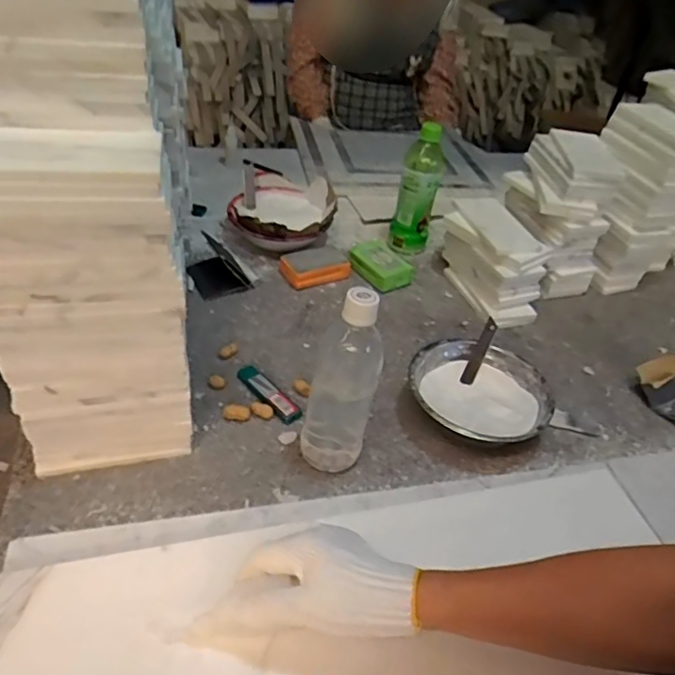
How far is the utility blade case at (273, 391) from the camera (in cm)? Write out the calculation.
Endpoints: (241, 367), (296, 420)
Actual size: about 9.0 cm
Apparent size = sqrt((296 - 241)^2 + (420 - 367)^2) = 76 px
Focal length: about 570 px
Distance from the camera = focal length * actual size / apparent size = 570 * 9.0 / 76 = 67.5 cm
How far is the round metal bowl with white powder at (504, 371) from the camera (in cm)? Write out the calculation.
Endpoints: (408, 368), (553, 416)
Actual size: about 18.0 cm
Apparent size = sqrt((553 - 408)^2 + (416 - 368)^2) = 153 px
Distance from the camera = focal length * actual size / apparent size = 570 * 18.0 / 153 = 67.1 cm
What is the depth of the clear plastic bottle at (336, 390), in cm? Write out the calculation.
Endpoints: (366, 286), (325, 472)
Actual size: about 18.6 cm
Apparent size = sqrt((366 - 325)^2 + (472 - 286)^2) = 190 px
Distance from the camera = focal length * actual size / apparent size = 570 * 18.6 / 190 = 55.8 cm
